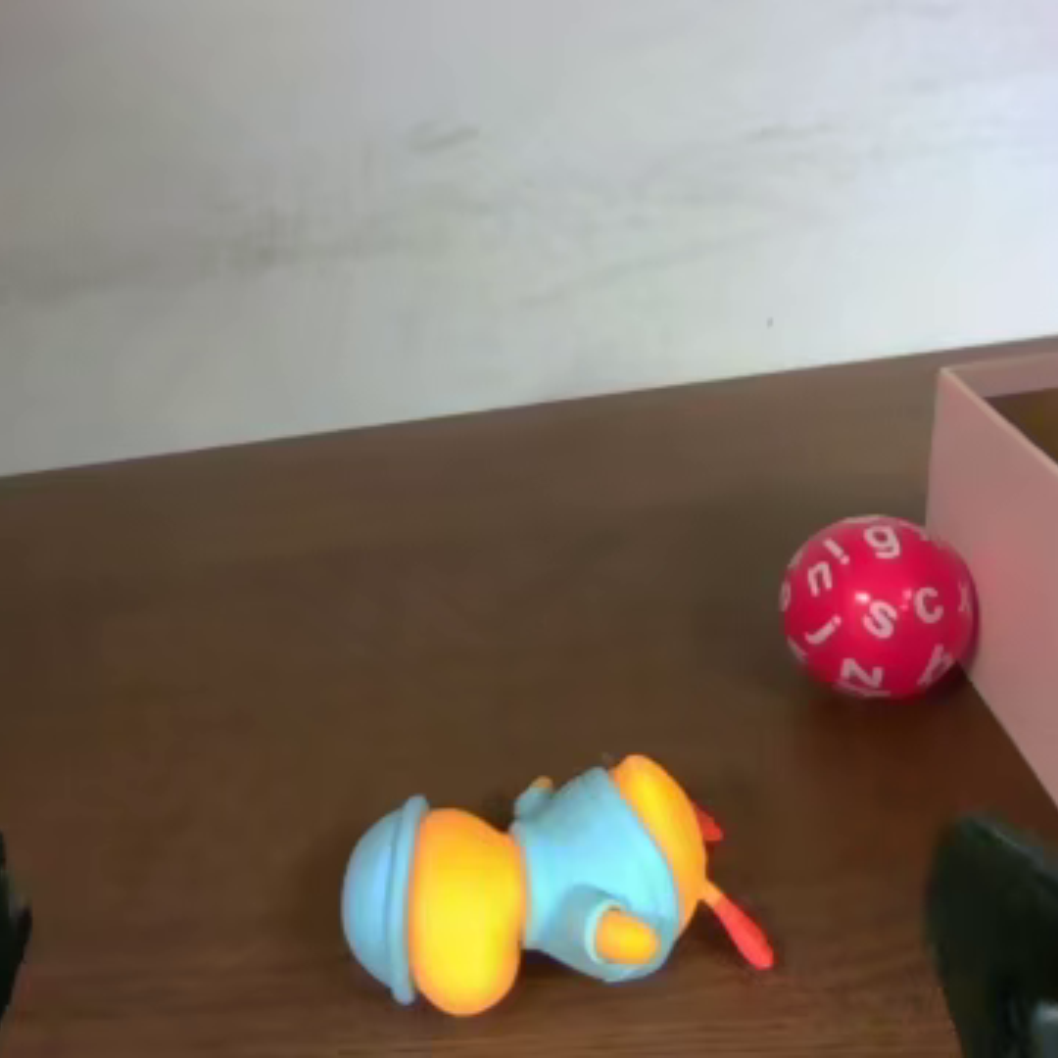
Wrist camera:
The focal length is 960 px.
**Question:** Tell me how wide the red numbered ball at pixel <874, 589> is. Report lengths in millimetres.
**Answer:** Just about 62 millimetres.

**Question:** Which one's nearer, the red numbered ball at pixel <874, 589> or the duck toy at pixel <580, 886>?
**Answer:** The duck toy is nearer.

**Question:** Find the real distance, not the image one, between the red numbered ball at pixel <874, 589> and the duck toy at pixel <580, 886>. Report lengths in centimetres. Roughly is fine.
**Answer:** Straight line: 15 centimetres.

